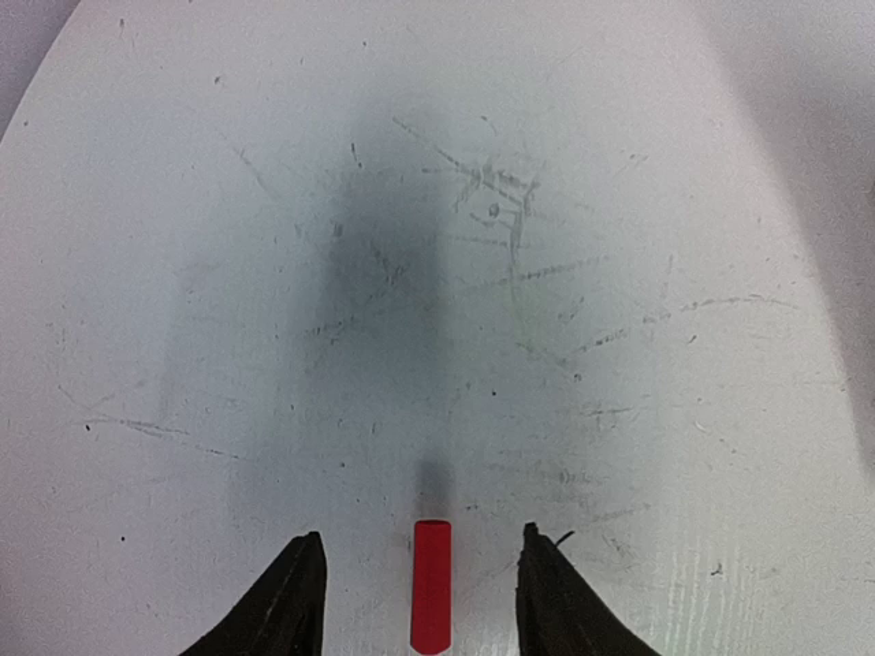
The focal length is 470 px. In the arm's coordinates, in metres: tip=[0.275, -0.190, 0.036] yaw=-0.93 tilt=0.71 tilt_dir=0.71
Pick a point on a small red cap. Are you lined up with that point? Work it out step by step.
Small red cap: pixel (432, 536)
Spot straight below the gripper: (434, 526)
Offset right in the image ~ 0.000 m
Offset up in the image ~ -0.002 m
Image right, in the arm's axes = (cos(yaw), sin(yaw)) = (cos(-0.93), sin(-0.93)) = (0.598, -0.802)
Image up, in the arm's axes = (-sin(yaw), cos(yaw)) = (0.802, 0.598)
Move = offset right * image right + offset up * image up = 0.000 * (0.598, -0.802) + (-0.002) * (0.802, 0.598) = (-0.002, -0.001) m
New position = tip + move = (0.275, -0.190) + (-0.002, -0.001) = (0.273, -0.191) m
Distance to move = sqrt((-0.002)**2 + (-0.001)**2) = 0.002 m
Lined up (within 0.02 m)? 0.002 < 0.02, so yes
